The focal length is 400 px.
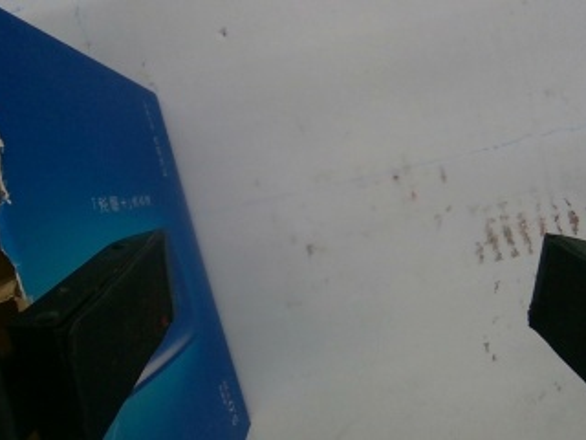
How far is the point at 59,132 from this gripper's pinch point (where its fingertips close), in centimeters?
11.8

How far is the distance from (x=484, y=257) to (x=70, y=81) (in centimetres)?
26.0

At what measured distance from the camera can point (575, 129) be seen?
0.25 m

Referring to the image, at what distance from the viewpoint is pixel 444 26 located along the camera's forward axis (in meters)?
0.25

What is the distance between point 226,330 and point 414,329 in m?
0.14

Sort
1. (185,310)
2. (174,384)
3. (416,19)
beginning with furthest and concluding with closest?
1. (416,19)
2. (185,310)
3. (174,384)

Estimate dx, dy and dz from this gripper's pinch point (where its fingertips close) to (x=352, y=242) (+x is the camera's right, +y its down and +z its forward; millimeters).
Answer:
(27, 8, 161)

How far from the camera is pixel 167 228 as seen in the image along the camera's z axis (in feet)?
0.77

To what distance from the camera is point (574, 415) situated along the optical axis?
0.28 m

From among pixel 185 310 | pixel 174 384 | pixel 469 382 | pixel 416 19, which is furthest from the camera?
pixel 469 382

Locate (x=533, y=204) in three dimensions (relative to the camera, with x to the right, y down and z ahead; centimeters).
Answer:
(16.3, -1.1, 26.2)

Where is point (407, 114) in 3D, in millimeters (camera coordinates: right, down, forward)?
(76, -70, 261)

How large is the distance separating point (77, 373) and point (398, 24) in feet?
0.87

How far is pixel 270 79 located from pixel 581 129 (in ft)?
0.69

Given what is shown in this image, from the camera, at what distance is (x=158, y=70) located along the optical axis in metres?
0.27

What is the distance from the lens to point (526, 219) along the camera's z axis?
26.3 centimetres

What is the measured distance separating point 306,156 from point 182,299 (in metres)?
0.12

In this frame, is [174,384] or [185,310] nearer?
[174,384]

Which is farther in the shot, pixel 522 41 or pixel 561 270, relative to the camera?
pixel 522 41

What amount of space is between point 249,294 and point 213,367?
0.05 m

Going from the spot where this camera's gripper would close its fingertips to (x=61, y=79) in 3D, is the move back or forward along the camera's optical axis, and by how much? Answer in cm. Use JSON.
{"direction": "forward", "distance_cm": 5.2}

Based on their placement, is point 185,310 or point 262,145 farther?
point 262,145

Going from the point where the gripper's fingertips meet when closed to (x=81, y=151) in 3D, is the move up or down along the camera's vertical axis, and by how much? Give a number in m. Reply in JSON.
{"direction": "up", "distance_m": 0.036}

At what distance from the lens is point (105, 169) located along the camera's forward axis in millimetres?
182

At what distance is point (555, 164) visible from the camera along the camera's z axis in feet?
0.84

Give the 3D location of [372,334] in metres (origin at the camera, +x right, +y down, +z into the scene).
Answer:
(0.057, 0.082, 0.281)

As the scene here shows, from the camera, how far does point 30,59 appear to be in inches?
5.83
